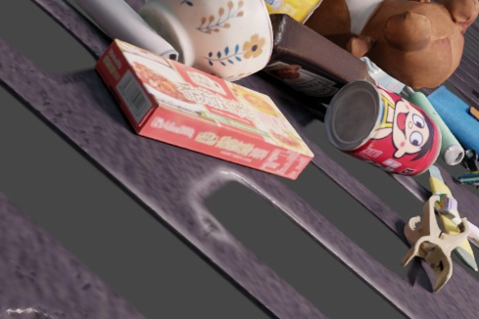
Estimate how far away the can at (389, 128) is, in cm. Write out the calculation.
Edges: (329, 103), (437, 156)
True size across the view ≈ 10.9 cm
Size in the image = √((437 − 329)² + (156 − 103)²) = 120 px
Focal length ≈ 900 px
Distance = focal length × true size / size in the image = 900 × 10.9 / 120 = 81.8 cm
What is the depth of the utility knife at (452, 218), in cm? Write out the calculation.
Edges: (435, 165), (476, 271)
True size across the view ≈ 10.6 cm
Size in the image = √((476 − 435)² + (271 − 165)²) = 114 px
Distance = focal length × true size / size in the image = 900 × 10.6 / 114 = 83.7 cm
